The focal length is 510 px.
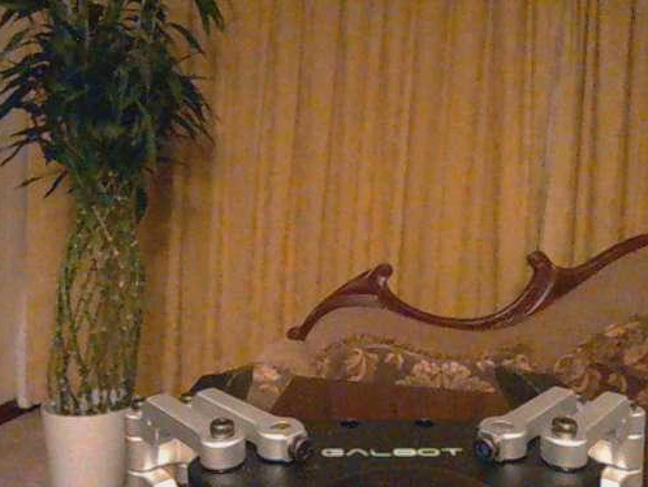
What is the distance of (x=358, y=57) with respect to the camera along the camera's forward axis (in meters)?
2.397

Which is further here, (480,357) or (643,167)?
(643,167)

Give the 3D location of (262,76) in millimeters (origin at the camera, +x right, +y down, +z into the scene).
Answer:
(-290, -791, 2459)

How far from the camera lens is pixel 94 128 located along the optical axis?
69.52 inches

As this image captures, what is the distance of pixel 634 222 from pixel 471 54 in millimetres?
1068

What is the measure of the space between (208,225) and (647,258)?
6.122 feet

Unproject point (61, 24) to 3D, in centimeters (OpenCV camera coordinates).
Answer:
(-84.5, -70.8, 170.3)

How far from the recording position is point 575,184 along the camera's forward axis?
2.269 meters

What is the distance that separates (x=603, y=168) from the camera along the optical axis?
225.8 cm

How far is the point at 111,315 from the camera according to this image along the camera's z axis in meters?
1.973

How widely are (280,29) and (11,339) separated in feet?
6.534

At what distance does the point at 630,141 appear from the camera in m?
2.254

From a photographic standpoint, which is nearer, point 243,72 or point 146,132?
point 146,132

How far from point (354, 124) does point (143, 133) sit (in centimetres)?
98.2

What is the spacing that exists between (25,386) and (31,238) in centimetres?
74.4

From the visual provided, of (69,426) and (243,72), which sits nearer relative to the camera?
(69,426)

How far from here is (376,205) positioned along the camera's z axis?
2408 mm

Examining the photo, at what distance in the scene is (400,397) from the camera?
0.675 metres

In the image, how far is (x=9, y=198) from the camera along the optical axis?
2.517 m

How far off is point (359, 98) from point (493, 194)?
2.513 ft

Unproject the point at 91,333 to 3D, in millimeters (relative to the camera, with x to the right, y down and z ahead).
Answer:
(-871, 341, 1953)
